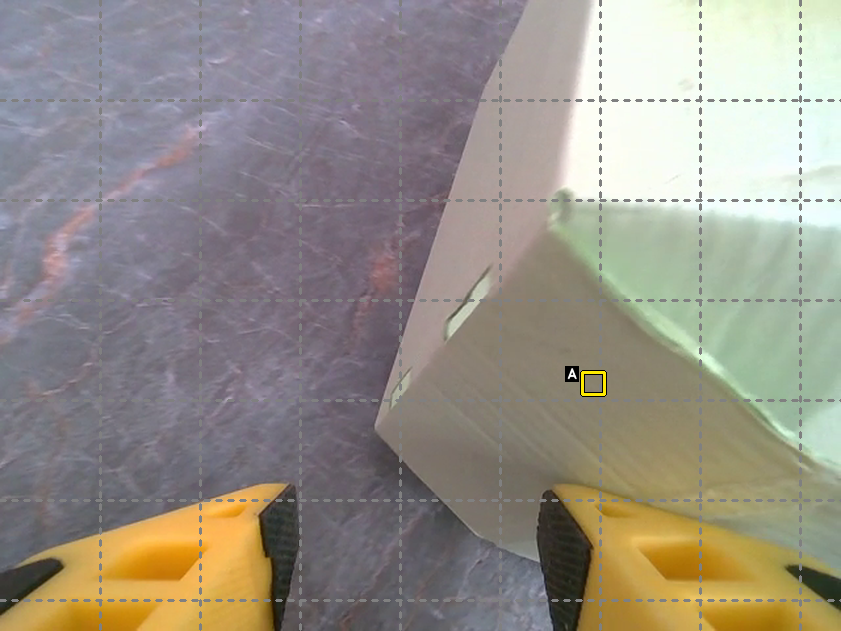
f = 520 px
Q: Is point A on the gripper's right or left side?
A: Right.
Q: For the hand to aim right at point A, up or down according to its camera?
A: Up.
